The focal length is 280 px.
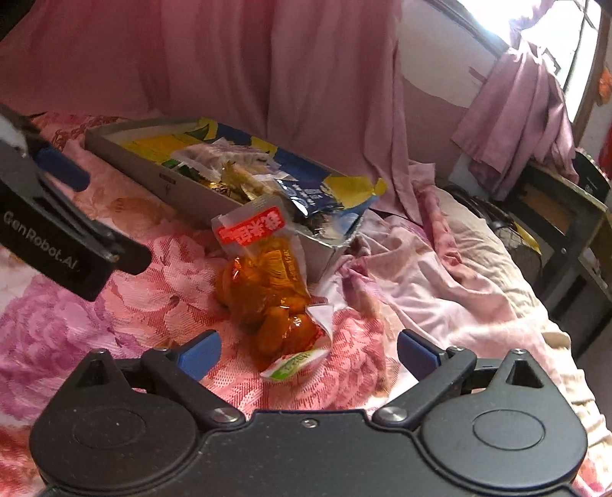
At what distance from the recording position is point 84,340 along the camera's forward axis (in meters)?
0.129

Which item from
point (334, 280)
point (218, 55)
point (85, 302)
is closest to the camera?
point (85, 302)

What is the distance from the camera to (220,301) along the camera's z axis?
0.200 m

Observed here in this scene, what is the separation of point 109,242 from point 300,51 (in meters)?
0.565

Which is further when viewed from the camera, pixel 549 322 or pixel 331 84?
pixel 331 84

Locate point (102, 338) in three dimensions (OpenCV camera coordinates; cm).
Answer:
(-12.6, 4.6, 13.7)

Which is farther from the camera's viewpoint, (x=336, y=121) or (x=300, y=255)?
(x=336, y=121)

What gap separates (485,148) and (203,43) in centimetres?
72.4

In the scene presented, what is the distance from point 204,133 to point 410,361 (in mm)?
497

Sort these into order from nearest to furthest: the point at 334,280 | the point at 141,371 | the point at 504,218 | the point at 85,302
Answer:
the point at 141,371
the point at 85,302
the point at 334,280
the point at 504,218

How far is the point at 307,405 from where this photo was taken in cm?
14.7

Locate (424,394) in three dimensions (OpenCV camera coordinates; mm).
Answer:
(29, 34, 64)

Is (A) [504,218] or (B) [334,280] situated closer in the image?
(B) [334,280]

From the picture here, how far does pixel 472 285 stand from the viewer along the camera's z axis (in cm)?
31.4

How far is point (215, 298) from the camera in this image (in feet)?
0.668

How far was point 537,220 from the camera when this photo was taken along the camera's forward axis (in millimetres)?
621

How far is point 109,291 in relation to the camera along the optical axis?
0.533 feet

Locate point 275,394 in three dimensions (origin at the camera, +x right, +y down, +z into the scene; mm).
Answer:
(-20, 78, 156)

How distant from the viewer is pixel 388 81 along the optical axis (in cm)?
46.1

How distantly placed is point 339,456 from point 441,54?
84.0cm

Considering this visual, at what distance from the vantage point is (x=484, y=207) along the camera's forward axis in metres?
0.564

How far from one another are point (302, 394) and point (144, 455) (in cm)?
12.4

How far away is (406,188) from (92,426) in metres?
0.570
